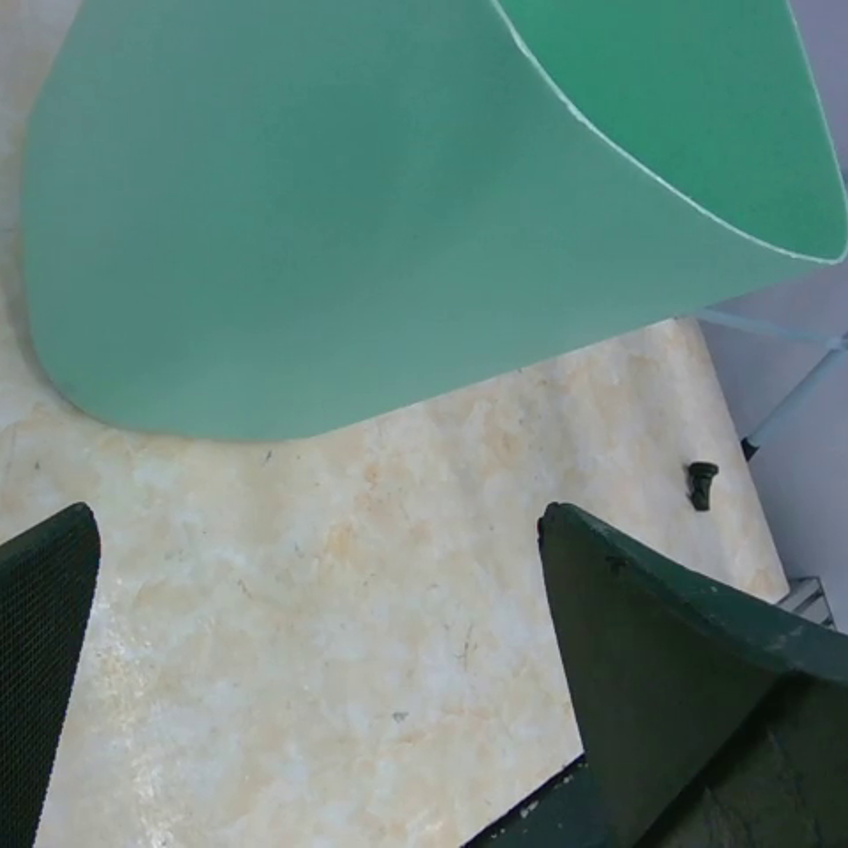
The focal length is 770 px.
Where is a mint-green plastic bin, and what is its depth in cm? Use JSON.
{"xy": [371, 195], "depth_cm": 18.1}
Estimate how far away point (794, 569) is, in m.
0.812
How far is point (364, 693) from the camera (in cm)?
40.0
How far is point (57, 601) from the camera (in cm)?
12.6
